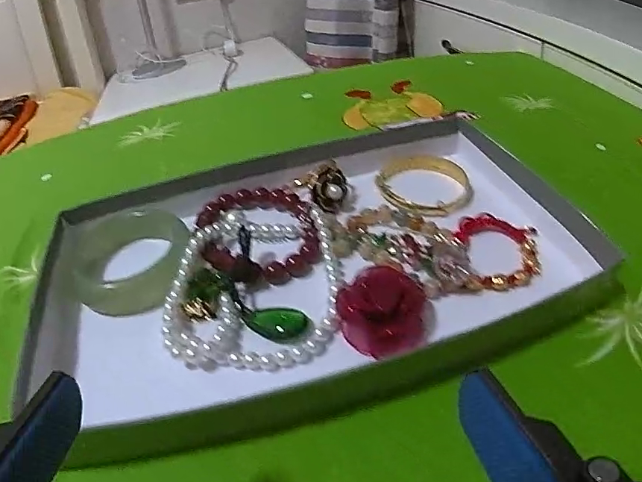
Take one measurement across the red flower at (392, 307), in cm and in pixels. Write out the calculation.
Actual size ~ 4.2 cm
Opposite edges: (339, 323), (426, 297)
Apparent size = sqrt((426 - 339)**2 + (323 - 297)**2) = 91 px
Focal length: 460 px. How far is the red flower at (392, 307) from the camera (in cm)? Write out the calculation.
Depth = focal length * actual size / apparent size = 460 * 4.2 / 91 = 21.2 cm
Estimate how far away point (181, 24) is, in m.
1.231
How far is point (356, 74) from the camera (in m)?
0.493
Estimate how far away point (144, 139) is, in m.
0.432
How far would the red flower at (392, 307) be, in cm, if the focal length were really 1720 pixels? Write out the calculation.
Depth = focal length * actual size / apparent size = 1720 * 4.2 / 91 = 79.4 cm
